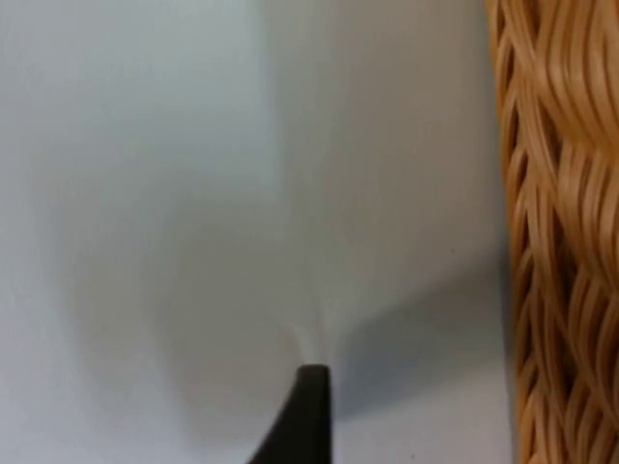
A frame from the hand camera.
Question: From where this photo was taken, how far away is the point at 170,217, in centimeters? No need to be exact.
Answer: Approximately 11 cm

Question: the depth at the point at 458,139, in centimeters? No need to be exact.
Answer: Approximately 13 cm

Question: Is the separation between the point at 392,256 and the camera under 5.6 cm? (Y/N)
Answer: N

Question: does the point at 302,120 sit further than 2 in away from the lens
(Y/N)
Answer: Y

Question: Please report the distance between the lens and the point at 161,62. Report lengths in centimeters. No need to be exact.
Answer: Approximately 10 cm

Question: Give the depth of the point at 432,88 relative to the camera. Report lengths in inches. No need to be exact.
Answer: Approximately 5 in

